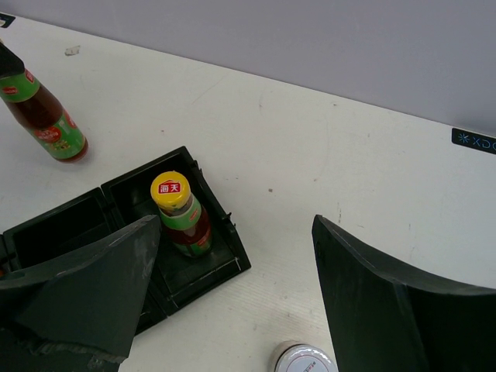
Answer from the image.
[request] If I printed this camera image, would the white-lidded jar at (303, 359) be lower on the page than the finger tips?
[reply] Yes.
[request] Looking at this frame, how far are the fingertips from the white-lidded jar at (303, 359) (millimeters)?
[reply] The white-lidded jar at (303, 359) is 217 millimeters away.
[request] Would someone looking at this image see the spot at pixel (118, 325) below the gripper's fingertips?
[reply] Yes.
